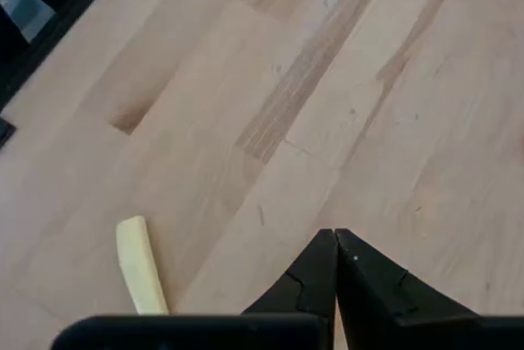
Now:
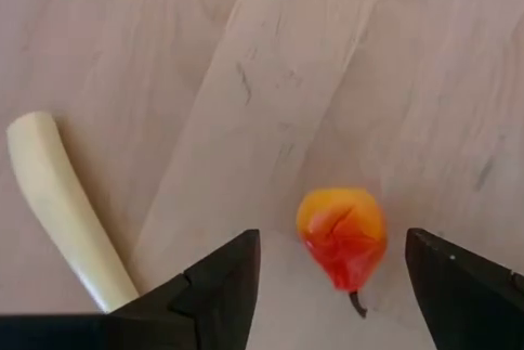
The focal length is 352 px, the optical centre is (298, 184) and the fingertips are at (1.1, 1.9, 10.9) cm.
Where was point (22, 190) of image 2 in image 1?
[119, 260]
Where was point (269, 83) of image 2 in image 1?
[274, 218]
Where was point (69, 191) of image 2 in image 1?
[148, 262]
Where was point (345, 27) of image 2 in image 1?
[318, 193]
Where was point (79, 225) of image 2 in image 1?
[150, 285]
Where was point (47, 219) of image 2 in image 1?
[130, 279]
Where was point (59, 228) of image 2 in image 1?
[137, 285]
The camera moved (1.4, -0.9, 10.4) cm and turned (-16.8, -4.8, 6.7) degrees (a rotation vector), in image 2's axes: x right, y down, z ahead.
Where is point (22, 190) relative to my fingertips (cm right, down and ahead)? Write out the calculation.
Match in image 1: (119, 260)
Lens distortion: small
Corrected for the turn = (119, 260) rotated by (16.8, 4.8, -6.7) degrees = (162, 172)
Disparity in x = 162 − 22 = 140 px
Pixels from centre = 162 − 298 = -136 px
Depth = (focal length × move right − pixels from centre × move ahead) ÷ disparity = (352 × 1.4 − (-136) × 10.4) ÷ 140 = (492.8 − (-1414.4)) ÷ 140 = 1907.2 ÷ 140 = 13.6 cm
Right of the camera = (x − centre x) × depth ÷ focal length = (22 − 298) × 13.6 ÷ 352 = -10.7 cm
Down from the camera = (y − centre y) × depth ÷ focal length = (190 − 184) × 13.6 ÷ 352 = 0.2 cm
Offset = (right, down, depth) − fingertips = (-10.7, 0.2, 13.6) − (1.1, 1.9, 10.9) = (-11.8, -1.7, 2.7) cm
Between the fingers? no
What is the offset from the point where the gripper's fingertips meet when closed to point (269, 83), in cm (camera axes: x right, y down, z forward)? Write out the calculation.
Match in image 1: (274, 218)
Lens distortion: small, but there's too little parallax to triangulate reliably
Depth ≈ 13.2 cm
Right of the camera = (x − centre x) × depth ÷ focal length = (269 − 298) × 13.2 ÷ 352 = -1.1 cm
Down from the camera = (y − centre y) × depth ÷ focal length = (83 − 184) × 13.2 ÷ 352 = -3.8 cm
Offset = (right, down, depth) − fingertips = (-1.1, -3.8, 13.2) − (1.1, 1.9, 10.9) = (-2.2, -5.7, 2.3) cm
Between the fingers? no
